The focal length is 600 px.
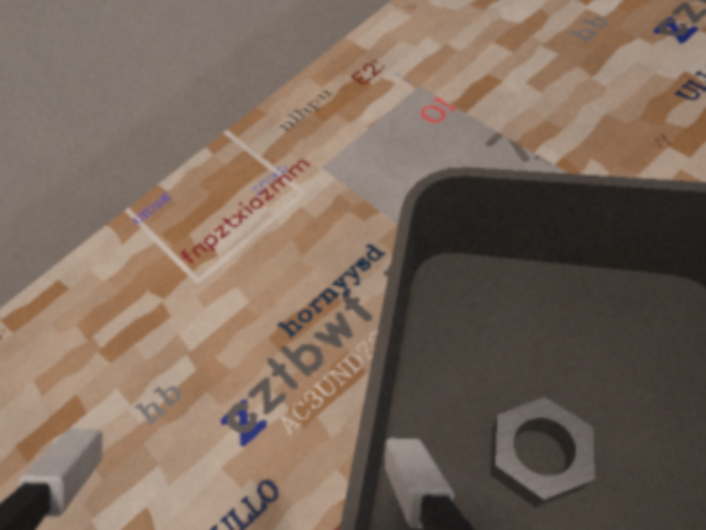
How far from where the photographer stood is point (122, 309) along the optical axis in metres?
0.344

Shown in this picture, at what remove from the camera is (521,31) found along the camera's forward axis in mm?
431

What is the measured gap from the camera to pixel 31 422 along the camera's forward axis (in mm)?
311

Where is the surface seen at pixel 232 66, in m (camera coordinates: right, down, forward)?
(-0.140, -0.223, 0.688)

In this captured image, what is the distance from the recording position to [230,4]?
0.638 meters

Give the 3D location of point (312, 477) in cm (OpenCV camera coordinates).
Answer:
(-2.0, 10.3, 28.6)

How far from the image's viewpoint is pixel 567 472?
258 millimetres

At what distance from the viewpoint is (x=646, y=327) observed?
0.311 meters

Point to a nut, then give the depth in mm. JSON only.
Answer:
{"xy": [557, 429], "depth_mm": 275}

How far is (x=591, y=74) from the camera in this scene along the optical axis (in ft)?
1.327

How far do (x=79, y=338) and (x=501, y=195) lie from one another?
0.244 meters

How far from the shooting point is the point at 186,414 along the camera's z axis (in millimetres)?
307

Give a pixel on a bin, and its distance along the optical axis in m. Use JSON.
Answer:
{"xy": [681, 452], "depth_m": 0.279}
